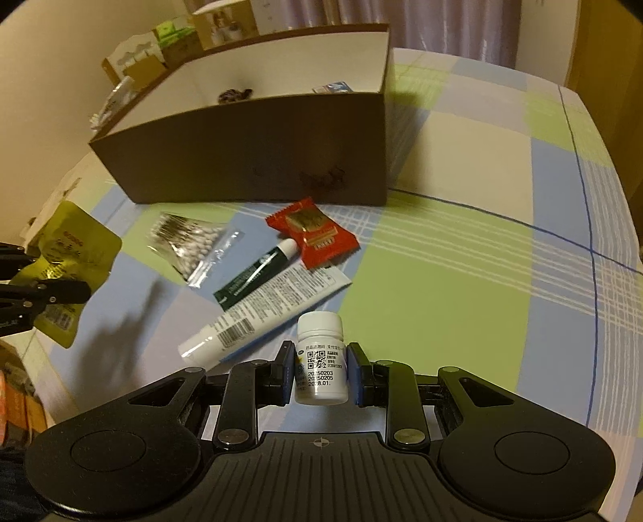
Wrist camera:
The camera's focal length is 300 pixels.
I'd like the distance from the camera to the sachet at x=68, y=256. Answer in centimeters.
Roughly 17.5 centimeters.
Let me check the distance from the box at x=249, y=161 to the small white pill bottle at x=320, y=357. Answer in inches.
Roughly 8.0 inches.
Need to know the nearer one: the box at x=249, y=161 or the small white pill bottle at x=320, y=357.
The small white pill bottle.
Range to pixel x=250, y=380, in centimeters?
Roughly 8.4 centimeters.
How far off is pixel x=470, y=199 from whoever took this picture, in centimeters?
Roughly 26.0 centimeters.
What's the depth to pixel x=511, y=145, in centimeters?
Roughly 29.1 centimeters.
